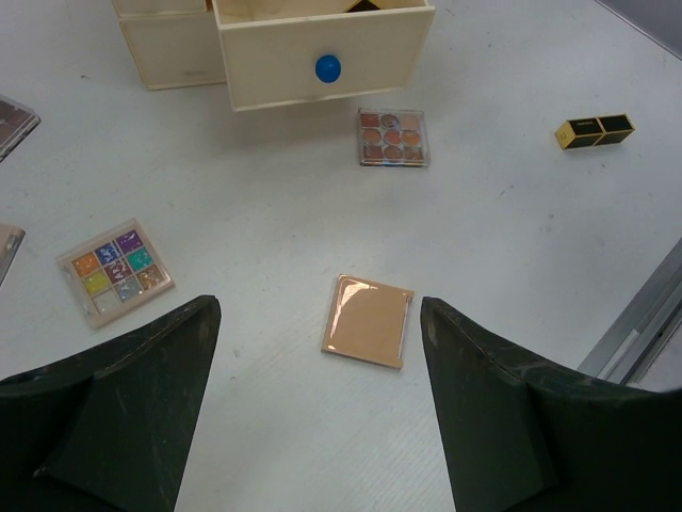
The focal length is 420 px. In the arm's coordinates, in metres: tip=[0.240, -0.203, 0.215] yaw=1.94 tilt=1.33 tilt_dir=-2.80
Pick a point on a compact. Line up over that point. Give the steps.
Compact: at (369, 320)
Where the gripper would land: (298, 389)
Error right in the picture ≈ 0.056 m
Error up in the picture ≈ 0.057 m
Picture right, in the arm's axes = (cos(yaw), sin(yaw)) = (cos(1.94), sin(1.94)) = (-0.361, 0.933)
Picture up, in the arm's axes = (-sin(yaw), cos(yaw)) = (-0.933, -0.361)
Move = error right × picture right + error up × picture up = 0.056 × (-0.361, 0.933) + 0.057 × (-0.933, -0.361) = (-0.073, 0.032) m
Goal = tip + move = (0.240, -0.203) + (-0.073, 0.032) = (0.167, -0.171) m
Length of the move = √((-0.073)² + 0.032²) = 0.080 m
Lined up to begin with (within 0.02 m)? 0.080 ≥ 0.02, so no
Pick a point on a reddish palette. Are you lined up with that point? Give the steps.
Reddish palette: at (392, 137)
Where the gripper would land: (298, 389)
Error right in the picture ≈ 0.085 m
Error up in the picture ≈ 0.250 m
Picture right, in the arm's axes = (cos(yaw), sin(yaw)) = (cos(1.94), sin(1.94)) = (-0.361, 0.933)
Picture up, in the arm's axes = (-sin(yaw), cos(yaw)) = (-0.933, -0.361)
Move = error right × picture right + error up × picture up = 0.085 × (-0.361, 0.933) + 0.250 × (-0.933, -0.361) = (-0.264, -0.011) m
Goal = tip + move = (0.240, -0.203) + (-0.264, -0.011) = (-0.024, -0.214) m
Length of the move = √((-0.264)² + (-0.011)²) = 0.264 m
Lined up (within 0.02 m)? 0.264 ≥ 0.02, so no
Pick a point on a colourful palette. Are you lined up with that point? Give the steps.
Colourful palette: at (116, 273)
Where the gripper would land: (298, 389)
Error right in the picture ≈ -0.156 m
Error up in the picture ≈ 0.088 m
Picture right, in the arm's axes = (cos(yaw), sin(yaw)) = (cos(1.94), sin(1.94)) = (-0.361, 0.933)
Picture up, in the arm's axes = (-sin(yaw), cos(yaw)) = (-0.933, -0.361)
Move = error right × picture right + error up × picture up = -0.156 × (-0.361, 0.933) + 0.088 × (-0.933, -0.361) = (-0.026, -0.177) m
Goal = tip + move = (0.240, -0.203) + (-0.026, -0.177) = (0.214, -0.380) m
Length of the move = √((-0.026)² + (-0.177)²) = 0.179 m
Lined up (within 0.02 m)? 0.179 ≥ 0.02, so no
